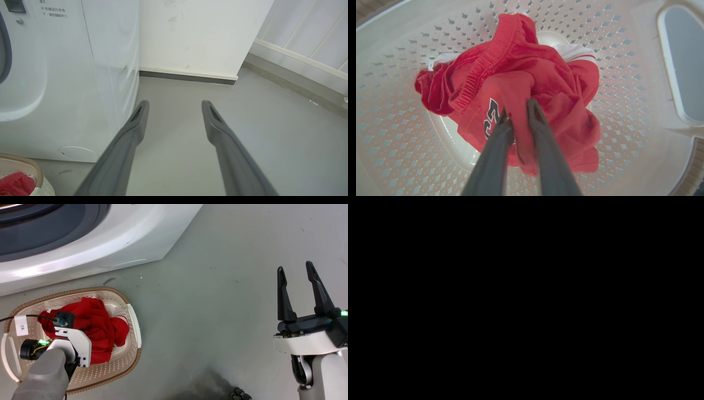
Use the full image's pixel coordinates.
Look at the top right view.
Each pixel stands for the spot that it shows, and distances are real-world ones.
Please compute the straight-line distance between point (422, 68) and point (630, 184).
28.6 cm
How far would I have to move to get from point (374, 77) to point (453, 54) in a straight line?
8.6 cm
Note to self: check how much farther point (453, 54) is from the camera than point (374, 77).
6.3 cm
